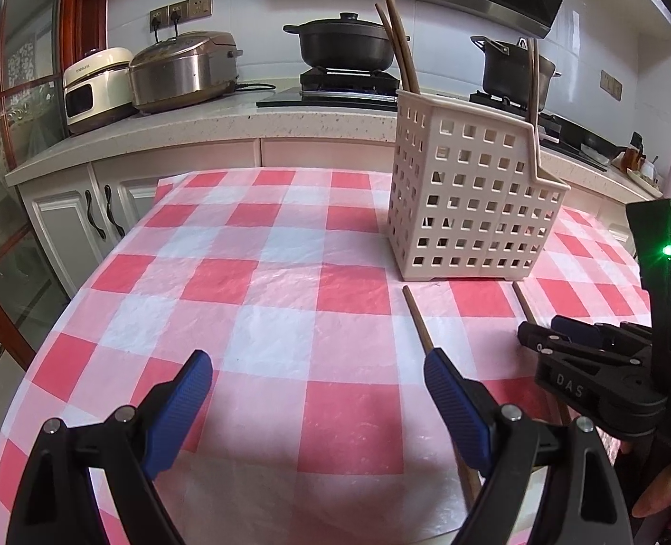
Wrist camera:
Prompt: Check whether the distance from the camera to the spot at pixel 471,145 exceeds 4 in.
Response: yes

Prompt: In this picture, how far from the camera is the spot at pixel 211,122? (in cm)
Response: Approximately 38.2 cm.

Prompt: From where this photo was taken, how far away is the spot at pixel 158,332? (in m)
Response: 0.188 m from the camera.

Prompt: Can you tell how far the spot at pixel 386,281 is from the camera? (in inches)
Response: It's 9.7 in away.

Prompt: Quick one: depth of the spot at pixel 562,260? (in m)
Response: The depth is 0.293 m.

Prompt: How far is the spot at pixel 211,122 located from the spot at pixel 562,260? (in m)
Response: ~0.535 m

